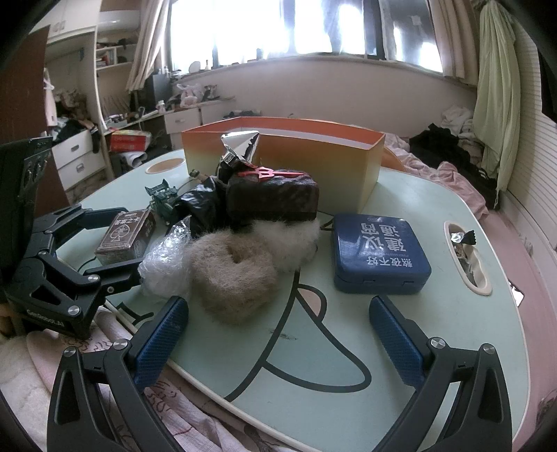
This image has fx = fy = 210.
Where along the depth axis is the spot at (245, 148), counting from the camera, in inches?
6 in
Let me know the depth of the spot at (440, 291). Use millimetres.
119 mm
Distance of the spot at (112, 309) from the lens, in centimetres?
11 cm
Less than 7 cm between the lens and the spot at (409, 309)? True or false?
false
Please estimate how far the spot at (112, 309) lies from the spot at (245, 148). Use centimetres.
15 cm
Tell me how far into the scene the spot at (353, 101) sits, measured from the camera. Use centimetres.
116 cm
